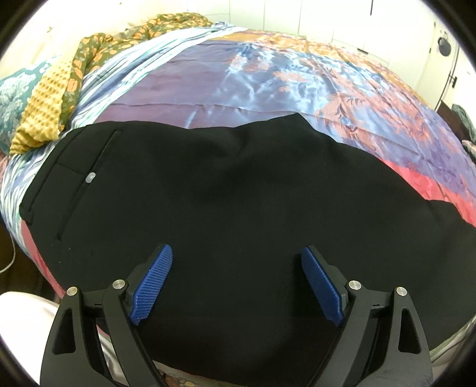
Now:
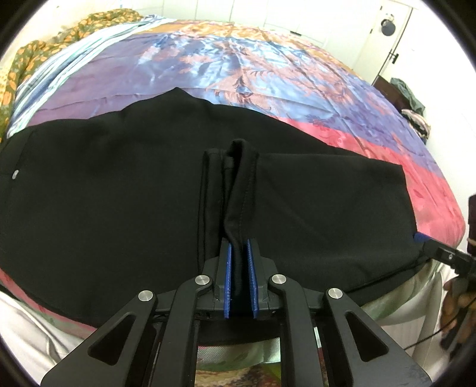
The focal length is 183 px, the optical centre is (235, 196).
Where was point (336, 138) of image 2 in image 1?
[425, 186]
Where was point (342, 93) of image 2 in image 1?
[422, 129]
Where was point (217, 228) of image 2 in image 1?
hidden
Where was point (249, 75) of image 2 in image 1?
[346, 103]
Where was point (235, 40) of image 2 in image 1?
[317, 58]
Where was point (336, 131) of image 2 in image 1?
[424, 177]
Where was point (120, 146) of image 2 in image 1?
[245, 175]
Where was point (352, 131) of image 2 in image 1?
[434, 176]
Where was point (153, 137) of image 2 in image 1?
[283, 172]
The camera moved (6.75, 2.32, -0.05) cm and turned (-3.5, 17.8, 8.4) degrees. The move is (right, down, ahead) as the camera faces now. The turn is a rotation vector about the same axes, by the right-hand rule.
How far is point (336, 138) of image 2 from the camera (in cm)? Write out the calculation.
Same point in image 1: (425, 186)
Lens distortion: too large to triangulate
Estimated depth ≈ 24.6 cm
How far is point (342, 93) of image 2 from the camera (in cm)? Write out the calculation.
Same point in image 1: (422, 129)
Lens distortion: too large to triangulate
Estimated depth ≈ 38.3 cm
